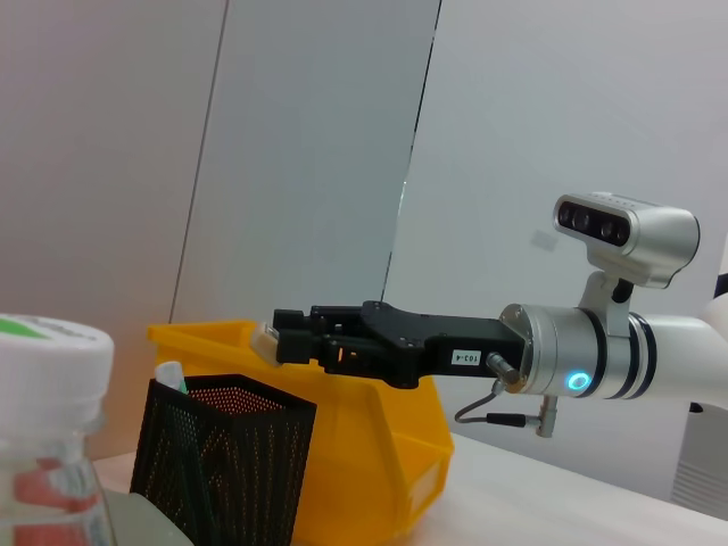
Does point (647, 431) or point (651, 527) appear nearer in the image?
point (651, 527)

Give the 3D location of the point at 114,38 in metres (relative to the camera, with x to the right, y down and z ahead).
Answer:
(-0.172, -0.170, 0.498)

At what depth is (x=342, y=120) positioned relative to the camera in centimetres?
78.9

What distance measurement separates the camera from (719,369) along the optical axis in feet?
1.457

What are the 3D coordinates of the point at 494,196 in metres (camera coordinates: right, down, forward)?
(0.183, -0.106, 0.921)

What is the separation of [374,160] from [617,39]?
0.336 metres

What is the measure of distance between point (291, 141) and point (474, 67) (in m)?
0.346

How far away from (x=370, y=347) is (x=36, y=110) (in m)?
0.266

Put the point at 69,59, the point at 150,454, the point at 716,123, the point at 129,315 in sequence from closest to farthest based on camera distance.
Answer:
the point at 150,454
the point at 69,59
the point at 129,315
the point at 716,123

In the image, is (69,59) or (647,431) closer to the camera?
(69,59)

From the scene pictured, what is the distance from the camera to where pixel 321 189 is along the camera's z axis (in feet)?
2.555

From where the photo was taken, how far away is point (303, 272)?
2.561 feet

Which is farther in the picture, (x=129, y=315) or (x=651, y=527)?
(x=651, y=527)

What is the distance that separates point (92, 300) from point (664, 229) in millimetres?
398

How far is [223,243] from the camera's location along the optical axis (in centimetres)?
64.7

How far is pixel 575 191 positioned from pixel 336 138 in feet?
1.053

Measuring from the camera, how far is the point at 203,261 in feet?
2.060

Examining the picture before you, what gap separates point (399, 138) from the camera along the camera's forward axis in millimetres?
925

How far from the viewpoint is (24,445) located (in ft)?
0.466

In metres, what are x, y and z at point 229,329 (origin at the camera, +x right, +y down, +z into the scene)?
(-0.113, 0.047, 0.615)

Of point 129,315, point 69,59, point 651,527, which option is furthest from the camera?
point 651,527

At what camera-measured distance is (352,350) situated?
0.420 metres

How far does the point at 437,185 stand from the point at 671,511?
0.482 meters
